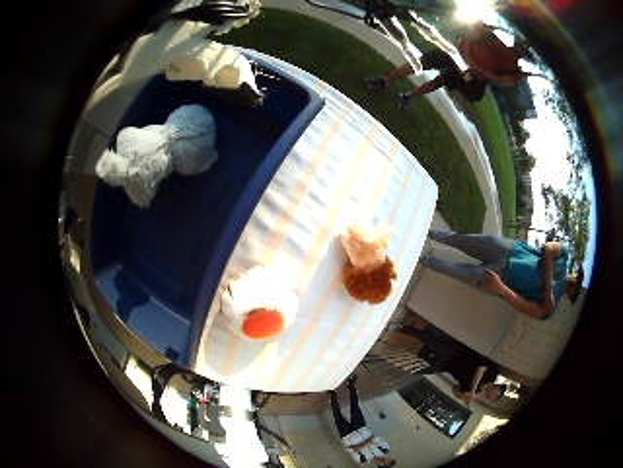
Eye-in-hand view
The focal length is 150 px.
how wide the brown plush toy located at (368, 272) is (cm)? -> 8.3 centimeters
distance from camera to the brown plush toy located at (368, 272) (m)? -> 0.215 meters
